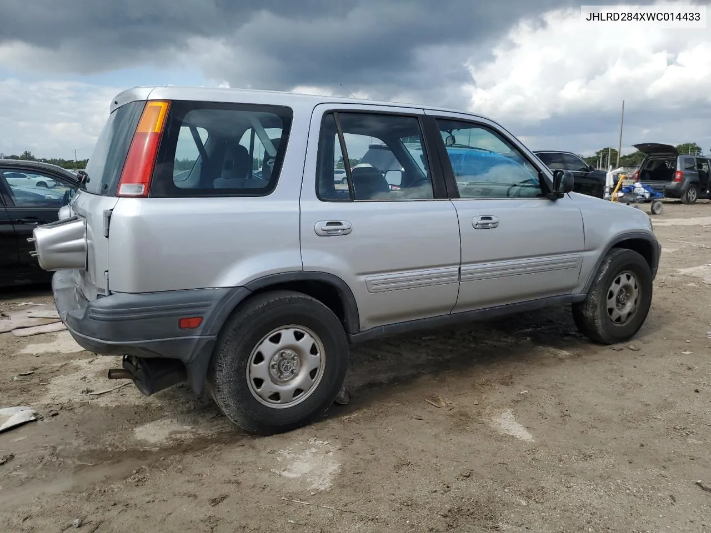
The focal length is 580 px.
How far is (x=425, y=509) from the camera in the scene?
251 cm

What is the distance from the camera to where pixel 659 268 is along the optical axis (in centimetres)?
833

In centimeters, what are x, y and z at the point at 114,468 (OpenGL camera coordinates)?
(-119, -100, -285)

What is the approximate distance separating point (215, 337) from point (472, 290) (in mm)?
1769

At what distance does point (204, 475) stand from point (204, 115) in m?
1.79

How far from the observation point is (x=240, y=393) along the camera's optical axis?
3.02m

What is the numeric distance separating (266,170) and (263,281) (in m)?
0.61

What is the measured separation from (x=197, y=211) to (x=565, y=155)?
14218 mm

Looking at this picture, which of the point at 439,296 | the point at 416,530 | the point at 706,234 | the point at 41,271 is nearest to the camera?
the point at 416,530

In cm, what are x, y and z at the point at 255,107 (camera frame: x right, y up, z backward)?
(-54, 86, -312)

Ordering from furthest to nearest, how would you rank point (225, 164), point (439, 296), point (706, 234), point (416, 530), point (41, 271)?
point (706, 234)
point (41, 271)
point (439, 296)
point (225, 164)
point (416, 530)

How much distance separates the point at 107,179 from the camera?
3031mm

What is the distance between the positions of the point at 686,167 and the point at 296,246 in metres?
20.4

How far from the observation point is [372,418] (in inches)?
135

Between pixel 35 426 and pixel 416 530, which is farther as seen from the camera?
pixel 35 426

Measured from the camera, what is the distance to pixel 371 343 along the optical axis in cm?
486

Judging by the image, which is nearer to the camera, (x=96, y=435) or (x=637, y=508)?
(x=637, y=508)

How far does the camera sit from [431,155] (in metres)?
3.78

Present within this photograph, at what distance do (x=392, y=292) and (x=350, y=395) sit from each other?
78cm

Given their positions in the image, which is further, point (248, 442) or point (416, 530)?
point (248, 442)

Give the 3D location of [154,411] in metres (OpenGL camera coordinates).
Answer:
(-1.22, -0.89, -3.52)

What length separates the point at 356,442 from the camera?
10.3 feet

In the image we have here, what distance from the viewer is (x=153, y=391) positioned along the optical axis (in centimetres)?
299
